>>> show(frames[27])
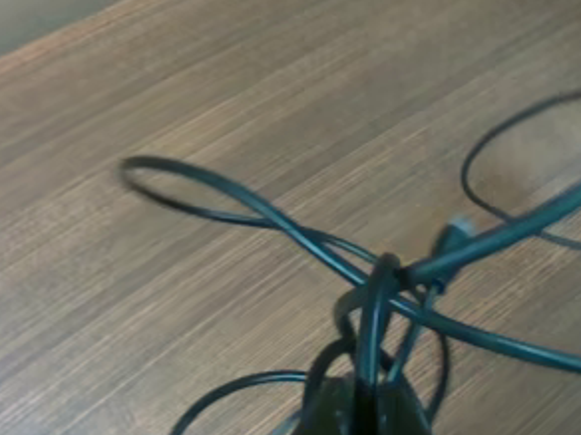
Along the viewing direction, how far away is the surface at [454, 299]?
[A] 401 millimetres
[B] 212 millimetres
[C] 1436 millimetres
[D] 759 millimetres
A

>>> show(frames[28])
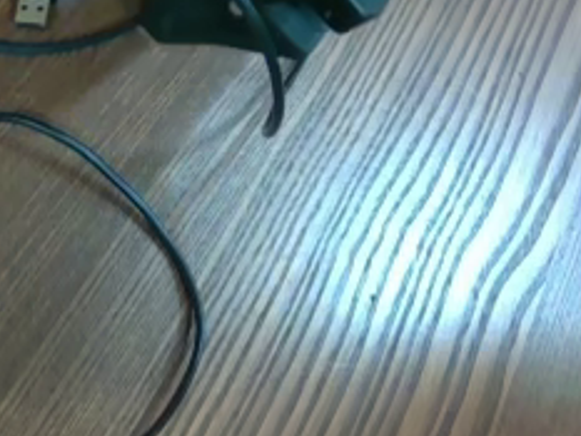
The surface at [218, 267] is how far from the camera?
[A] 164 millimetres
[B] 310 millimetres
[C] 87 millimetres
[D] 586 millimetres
B

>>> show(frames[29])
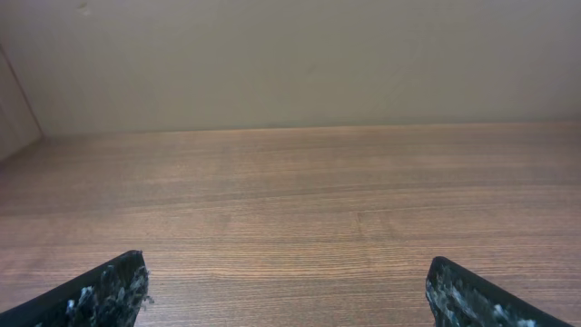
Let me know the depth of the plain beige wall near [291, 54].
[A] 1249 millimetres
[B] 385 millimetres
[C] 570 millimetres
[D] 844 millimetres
C

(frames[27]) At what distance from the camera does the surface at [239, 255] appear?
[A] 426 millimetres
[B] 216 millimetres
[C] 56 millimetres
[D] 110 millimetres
A

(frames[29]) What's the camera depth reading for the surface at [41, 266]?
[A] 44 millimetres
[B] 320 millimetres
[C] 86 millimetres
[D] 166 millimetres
B

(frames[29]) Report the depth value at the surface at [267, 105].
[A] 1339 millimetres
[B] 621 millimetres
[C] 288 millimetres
B

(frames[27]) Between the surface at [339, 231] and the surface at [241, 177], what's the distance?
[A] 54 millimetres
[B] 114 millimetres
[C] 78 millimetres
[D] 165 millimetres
C

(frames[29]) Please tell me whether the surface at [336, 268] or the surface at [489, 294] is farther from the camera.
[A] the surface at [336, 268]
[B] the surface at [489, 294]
A

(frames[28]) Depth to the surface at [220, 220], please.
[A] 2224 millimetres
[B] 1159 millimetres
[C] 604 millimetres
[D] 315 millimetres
D

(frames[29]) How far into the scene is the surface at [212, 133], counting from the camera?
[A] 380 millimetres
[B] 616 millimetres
B

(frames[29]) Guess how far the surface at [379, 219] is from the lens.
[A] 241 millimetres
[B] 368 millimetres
B

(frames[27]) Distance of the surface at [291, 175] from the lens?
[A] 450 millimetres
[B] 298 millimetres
A

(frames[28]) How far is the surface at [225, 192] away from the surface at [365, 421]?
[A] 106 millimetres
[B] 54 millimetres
A

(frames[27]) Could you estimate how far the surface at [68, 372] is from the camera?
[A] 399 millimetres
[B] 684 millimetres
A

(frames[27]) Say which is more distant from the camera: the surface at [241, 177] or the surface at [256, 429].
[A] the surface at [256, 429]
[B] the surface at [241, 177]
B

